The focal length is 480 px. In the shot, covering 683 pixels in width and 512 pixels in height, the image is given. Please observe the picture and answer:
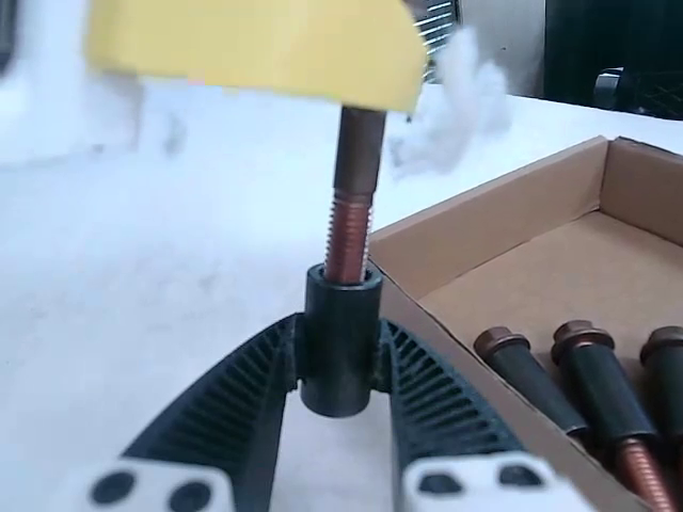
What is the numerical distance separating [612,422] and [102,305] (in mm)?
205

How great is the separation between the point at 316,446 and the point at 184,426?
0.269ft

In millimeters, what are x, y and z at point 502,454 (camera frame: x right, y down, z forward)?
(24, 32, 78)

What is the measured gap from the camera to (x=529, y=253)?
24.4cm

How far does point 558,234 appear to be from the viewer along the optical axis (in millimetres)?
255

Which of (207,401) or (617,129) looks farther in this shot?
(617,129)

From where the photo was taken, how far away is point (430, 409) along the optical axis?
0.091 m

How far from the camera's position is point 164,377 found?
0.183m

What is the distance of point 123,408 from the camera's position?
0.173 metres

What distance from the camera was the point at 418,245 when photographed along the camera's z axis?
211 millimetres

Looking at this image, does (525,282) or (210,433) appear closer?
(210,433)

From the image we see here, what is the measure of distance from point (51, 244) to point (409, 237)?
0.628 ft

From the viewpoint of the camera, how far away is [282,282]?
22.5 centimetres

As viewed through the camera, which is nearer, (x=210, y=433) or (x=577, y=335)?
(x=210, y=433)

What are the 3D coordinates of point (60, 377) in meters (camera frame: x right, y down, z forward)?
(-0.113, 0.047, 0.186)

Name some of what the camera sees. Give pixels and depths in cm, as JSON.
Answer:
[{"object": "sleeve", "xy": [338, 368], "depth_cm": 11.6}]

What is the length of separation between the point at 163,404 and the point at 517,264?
0.170m

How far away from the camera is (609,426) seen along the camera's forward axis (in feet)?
0.475
